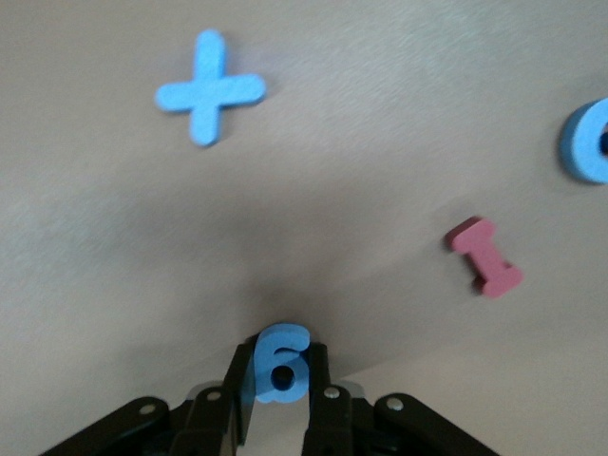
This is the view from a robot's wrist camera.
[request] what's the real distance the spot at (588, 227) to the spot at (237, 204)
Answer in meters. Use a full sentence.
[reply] In the real scene, the spot at (588, 227) and the spot at (237, 204) are separated by 0.139 meters, point to point.
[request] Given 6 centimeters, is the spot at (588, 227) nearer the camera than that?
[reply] No
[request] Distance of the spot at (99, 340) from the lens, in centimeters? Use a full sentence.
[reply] Relative to the camera, the spot at (99, 340) sits at a depth of 15.5 centimeters.
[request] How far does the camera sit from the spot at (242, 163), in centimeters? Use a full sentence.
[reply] Relative to the camera, the spot at (242, 163) sits at a depth of 13.9 centimeters.
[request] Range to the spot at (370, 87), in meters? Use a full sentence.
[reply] The distance from the camera to the spot at (370, 87) is 0.133 meters.
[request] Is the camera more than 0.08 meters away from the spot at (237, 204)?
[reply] Yes
